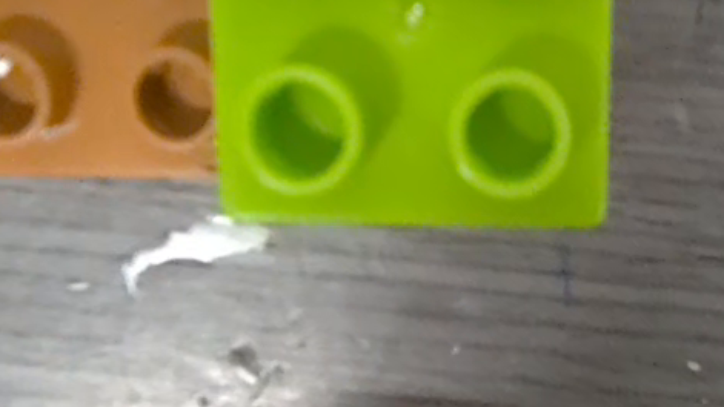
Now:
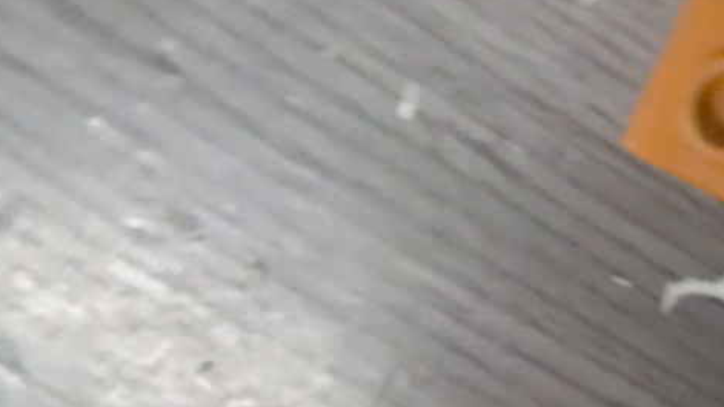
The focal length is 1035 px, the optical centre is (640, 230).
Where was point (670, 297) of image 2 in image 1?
[132, 279]
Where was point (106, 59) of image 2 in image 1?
out of view
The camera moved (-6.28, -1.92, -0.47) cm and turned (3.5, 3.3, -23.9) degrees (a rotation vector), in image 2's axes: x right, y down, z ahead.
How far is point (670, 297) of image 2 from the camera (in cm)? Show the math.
Same point in image 1: (132, 279)
Lens distortion: small
Without the rotation = (132, 279) rotated by (-3.5, -3.3, 23.9) degrees = (70, 114)
Parallax in x = 70 - 670 = -600 px
Pixels from centre = 70 - 640 = -570 px
Depth = (focal length * move right - pixels from centre * move ahead) / parallax = (1035 * (-6.28) - (-570) * (-0.47)) / (-600) = (-6499.8 - 267.9) / (-600) = -6767.7 / (-600) = 11.3 cm
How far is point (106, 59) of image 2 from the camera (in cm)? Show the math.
Same point in image 1: out of view, so can't triangulate
Depth by eye ~ 10.8 cm
